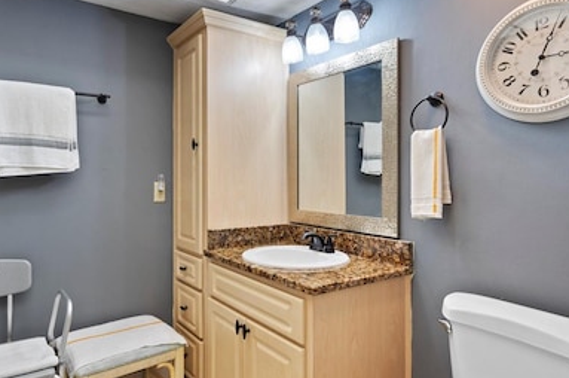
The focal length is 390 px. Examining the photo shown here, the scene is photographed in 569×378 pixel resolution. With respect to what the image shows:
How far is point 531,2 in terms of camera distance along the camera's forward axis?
137 cm

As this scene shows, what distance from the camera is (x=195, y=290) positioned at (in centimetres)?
212

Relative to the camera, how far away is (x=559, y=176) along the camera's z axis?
1.37 m

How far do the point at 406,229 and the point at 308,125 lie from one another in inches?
31.4

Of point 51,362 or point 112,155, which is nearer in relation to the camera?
point 51,362

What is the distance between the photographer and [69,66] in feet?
6.29

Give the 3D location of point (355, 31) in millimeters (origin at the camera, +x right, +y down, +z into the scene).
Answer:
(307, -712, 1791)

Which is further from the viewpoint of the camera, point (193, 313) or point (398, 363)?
point (193, 313)

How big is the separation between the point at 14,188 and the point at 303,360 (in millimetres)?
1577

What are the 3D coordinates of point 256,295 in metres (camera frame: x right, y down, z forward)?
(-0.13, 0.45, 1.67)

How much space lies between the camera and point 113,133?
2.08 meters

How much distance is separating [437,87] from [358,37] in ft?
1.61

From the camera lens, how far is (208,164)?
2.03 m

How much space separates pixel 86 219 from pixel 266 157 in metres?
1.06

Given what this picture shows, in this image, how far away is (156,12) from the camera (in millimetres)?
2132

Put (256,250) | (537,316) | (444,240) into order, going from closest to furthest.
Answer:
(537,316), (444,240), (256,250)

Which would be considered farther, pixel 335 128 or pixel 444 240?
pixel 335 128

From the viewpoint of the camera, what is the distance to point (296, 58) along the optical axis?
2.05m

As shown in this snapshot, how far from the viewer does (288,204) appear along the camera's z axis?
2339 mm

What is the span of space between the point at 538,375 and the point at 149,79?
216cm

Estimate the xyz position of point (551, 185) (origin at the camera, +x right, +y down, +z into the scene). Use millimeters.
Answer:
(844, -16, 1383)

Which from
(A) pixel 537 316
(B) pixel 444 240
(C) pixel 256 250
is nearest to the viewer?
(A) pixel 537 316

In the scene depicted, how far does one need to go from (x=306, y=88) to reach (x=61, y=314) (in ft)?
5.94
